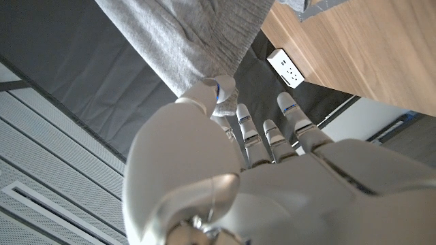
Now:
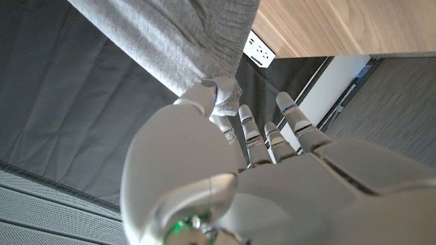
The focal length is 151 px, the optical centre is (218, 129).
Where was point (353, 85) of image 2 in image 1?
[400, 122]
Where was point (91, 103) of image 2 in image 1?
[142, 87]
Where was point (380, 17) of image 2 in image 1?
[388, 76]
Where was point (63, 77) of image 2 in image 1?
[128, 64]
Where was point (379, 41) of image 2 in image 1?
[389, 94]
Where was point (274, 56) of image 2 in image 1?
[303, 79]
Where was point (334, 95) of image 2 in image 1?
[372, 127]
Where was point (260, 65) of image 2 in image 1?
[288, 84]
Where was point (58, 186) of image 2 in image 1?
[106, 145]
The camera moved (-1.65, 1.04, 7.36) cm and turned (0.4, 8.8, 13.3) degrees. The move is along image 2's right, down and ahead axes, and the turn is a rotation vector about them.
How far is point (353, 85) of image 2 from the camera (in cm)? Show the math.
In image 1: (400, 122)
Lens distortion: small
With the camera's turn undone = (400, 122) rotated by (-0.4, -8.8, -13.3) degrees = (347, 91)
Shift in x = 347 - 353 = -6 px, too small to triangulate
Depth by eye ≈ 157.1 cm
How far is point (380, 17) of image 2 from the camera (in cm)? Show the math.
In image 1: (388, 76)
Lens distortion: small, but non-square pixels can throw off triangulation
Depth by eye ≈ 21.3 cm
